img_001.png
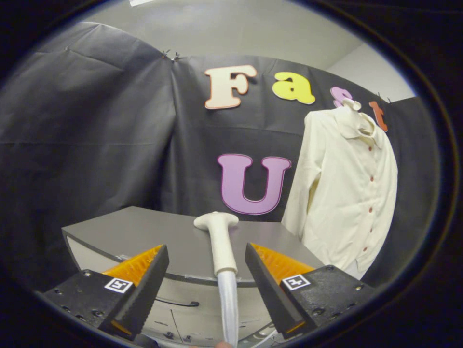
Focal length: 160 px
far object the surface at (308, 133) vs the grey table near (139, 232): the surface at (308, 133)
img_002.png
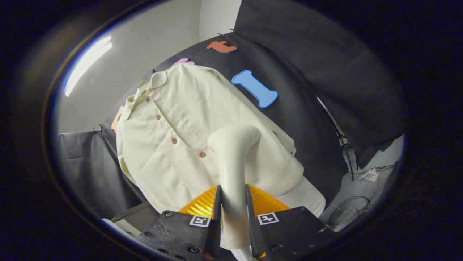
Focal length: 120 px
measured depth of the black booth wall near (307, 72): 578 mm
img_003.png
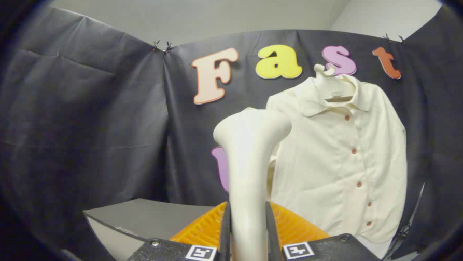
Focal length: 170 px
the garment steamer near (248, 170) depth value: 147 mm
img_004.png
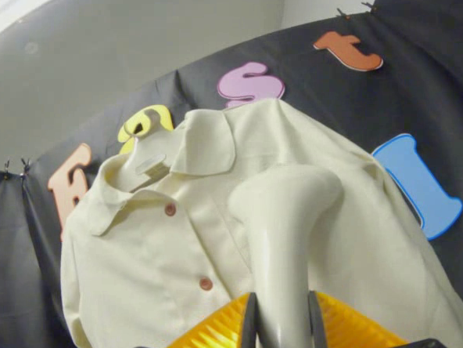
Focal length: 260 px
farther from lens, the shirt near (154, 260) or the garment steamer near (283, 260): the shirt
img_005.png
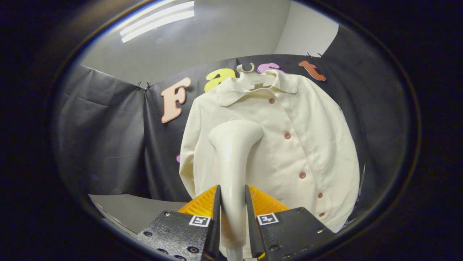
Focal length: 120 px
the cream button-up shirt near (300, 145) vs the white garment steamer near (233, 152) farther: the cream button-up shirt
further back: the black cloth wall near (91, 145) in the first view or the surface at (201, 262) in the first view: the black cloth wall near (91, 145) in the first view
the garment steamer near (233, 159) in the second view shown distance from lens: 153 mm
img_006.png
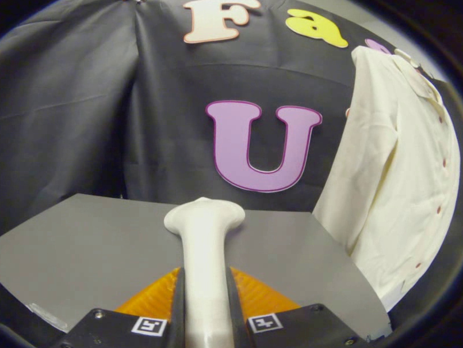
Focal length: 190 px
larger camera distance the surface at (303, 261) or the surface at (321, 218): the surface at (321, 218)
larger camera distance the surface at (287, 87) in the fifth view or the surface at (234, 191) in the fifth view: the surface at (287, 87) in the fifth view
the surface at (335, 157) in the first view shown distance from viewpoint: 330 mm
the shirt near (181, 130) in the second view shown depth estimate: 258 mm
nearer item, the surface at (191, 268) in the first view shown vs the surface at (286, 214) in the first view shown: the surface at (191, 268) in the first view shown
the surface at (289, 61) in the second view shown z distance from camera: 619 mm
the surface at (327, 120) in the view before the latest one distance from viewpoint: 231 mm
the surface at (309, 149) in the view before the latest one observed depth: 212 mm
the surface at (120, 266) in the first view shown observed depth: 76 mm
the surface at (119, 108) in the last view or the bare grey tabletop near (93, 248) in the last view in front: the bare grey tabletop near (93, 248) in the last view
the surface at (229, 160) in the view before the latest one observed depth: 156 mm
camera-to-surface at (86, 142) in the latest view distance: 336 mm
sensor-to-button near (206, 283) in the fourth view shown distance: 219 mm
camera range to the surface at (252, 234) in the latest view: 257 mm
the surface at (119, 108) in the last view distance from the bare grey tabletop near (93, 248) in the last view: 397 mm
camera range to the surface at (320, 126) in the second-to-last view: 228 mm
